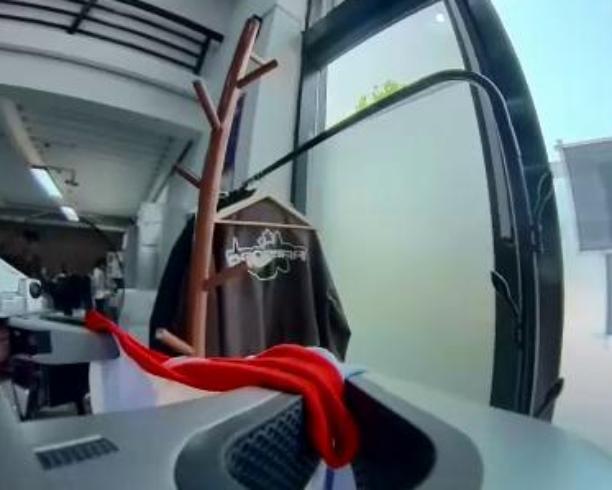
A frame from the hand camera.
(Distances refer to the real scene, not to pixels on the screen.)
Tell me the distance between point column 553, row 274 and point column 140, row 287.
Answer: Approximately 2297 mm.
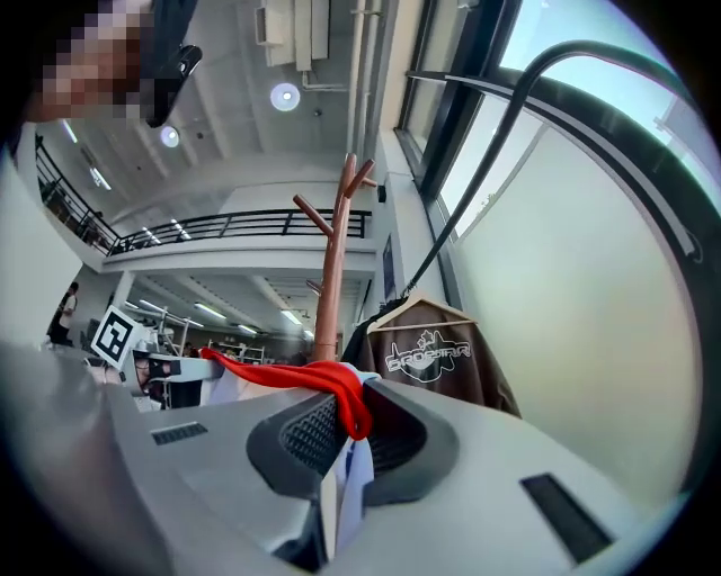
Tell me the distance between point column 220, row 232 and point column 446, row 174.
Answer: Approximately 3544 mm.
